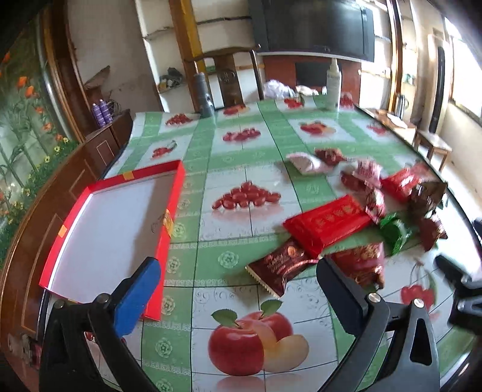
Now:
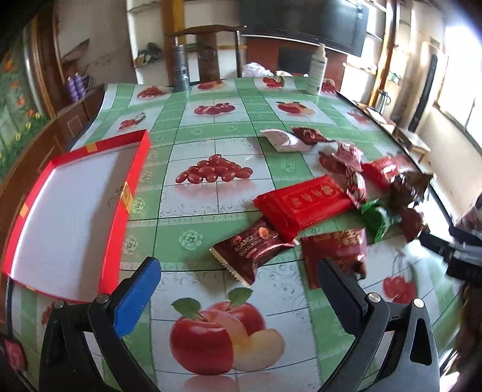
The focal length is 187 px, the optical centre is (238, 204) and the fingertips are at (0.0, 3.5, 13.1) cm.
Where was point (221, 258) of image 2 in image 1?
[256, 274]
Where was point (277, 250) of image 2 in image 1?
[304, 266]
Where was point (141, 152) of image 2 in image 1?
[178, 181]
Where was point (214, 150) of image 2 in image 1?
[245, 177]
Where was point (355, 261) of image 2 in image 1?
[373, 273]
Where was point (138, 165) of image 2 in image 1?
[176, 193]
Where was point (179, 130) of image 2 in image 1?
[210, 158]
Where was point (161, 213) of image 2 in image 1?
[201, 237]
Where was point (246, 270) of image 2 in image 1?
[277, 284]
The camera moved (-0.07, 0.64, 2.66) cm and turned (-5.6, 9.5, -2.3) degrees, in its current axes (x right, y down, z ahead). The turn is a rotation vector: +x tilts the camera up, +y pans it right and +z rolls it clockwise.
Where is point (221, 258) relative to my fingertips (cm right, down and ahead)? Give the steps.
Match in image 1: (256, 274)
Lens distortion: small
Without the rotation = (256, 274) rotated by (5.6, -9.5, 2.3) degrees = (222, 254)
Parallax in y = 254 - 258 = -4 px, too small to triangulate
Depth by eye: about 14.8 cm
Right of the camera = (x - centre x) * depth / focal length = (221 - 238) * 14.8 / 187 = -1.3 cm
Down from the camera = (y - centre y) * depth / focal length = (258 - 204) * 14.8 / 187 = 4.3 cm
Offset = (right, down, depth) - fingertips = (-1.3, 4.3, 14.8) - (0.0, 3.5, 13.1) = (-1.3, 0.8, 1.7) cm
Would the fingertips close on that exact spot? maybe
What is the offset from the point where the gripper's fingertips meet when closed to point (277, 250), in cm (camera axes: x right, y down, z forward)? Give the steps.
Match in image 1: (304, 266)
Lens distortion: small
Without the rotation = (304, 266) rotated by (5.6, -9.5, 2.3) degrees = (268, 246)
Parallax in x = 268 - 277 = -9 px, too small to triangulate
Depth by eye: about 15.9 cm
Right of the camera: about 3.5 cm
Down from the camera: about 4.1 cm
Offset = (right, down, depth) - fingertips = (3.5, 4.1, 15.9) - (0.0, 3.5, 13.1) = (3.5, 0.6, 2.8) cm
Would the fingertips close on that exact spot? no
